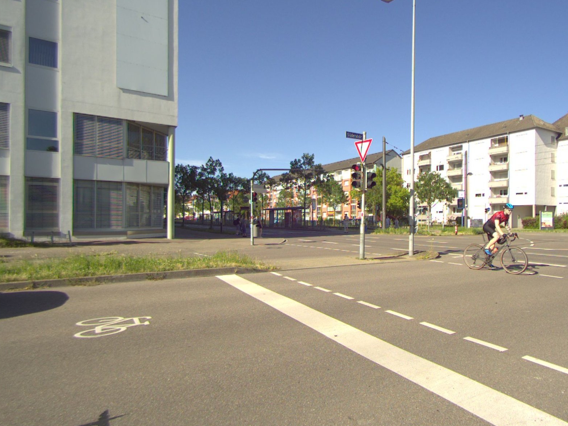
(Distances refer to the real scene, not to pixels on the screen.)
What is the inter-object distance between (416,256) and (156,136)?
19.4m

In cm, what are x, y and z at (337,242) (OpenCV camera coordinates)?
(296, 154, 1951)

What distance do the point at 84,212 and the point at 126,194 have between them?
7.74 ft

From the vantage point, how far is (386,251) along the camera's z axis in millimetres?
13649

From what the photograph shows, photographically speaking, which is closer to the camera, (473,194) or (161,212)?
(161,212)

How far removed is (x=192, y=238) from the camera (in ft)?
71.7

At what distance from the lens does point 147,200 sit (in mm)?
23858

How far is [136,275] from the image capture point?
790 centimetres

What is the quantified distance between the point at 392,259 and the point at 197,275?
6.21 meters

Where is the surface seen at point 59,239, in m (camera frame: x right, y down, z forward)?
(-10.12, 1.16, 16.92)

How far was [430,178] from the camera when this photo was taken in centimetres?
5352

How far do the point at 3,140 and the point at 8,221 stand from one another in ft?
13.4

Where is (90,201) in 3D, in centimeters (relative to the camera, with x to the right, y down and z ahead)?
(-1085, -62, 2095)

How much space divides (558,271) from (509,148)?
182ft

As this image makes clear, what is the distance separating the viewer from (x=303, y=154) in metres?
43.9

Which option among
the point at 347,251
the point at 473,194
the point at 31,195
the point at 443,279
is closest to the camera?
the point at 443,279

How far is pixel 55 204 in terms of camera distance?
20220mm

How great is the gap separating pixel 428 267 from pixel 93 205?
61.5ft

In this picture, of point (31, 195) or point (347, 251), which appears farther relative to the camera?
point (31, 195)

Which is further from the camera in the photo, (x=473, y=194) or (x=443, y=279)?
(x=473, y=194)

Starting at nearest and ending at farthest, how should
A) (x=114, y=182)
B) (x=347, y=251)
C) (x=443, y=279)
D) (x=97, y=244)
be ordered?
1. (x=443, y=279)
2. (x=347, y=251)
3. (x=97, y=244)
4. (x=114, y=182)

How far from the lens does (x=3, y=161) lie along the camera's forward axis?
19.0m

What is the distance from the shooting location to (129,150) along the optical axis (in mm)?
22032
